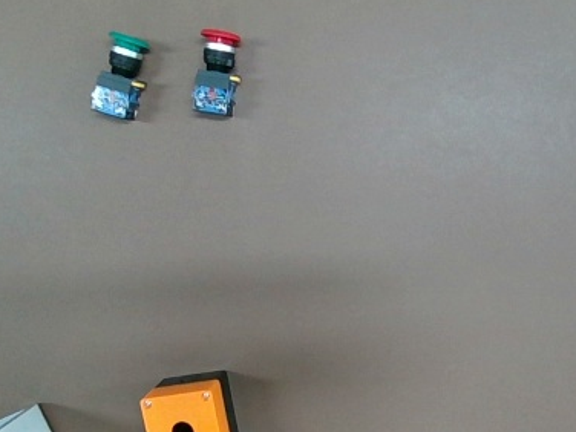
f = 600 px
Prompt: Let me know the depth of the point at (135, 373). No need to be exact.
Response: 653 millimetres.

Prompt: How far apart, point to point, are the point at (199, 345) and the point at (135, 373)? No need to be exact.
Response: 78 millimetres.

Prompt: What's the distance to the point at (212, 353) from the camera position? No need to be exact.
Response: 639 millimetres.

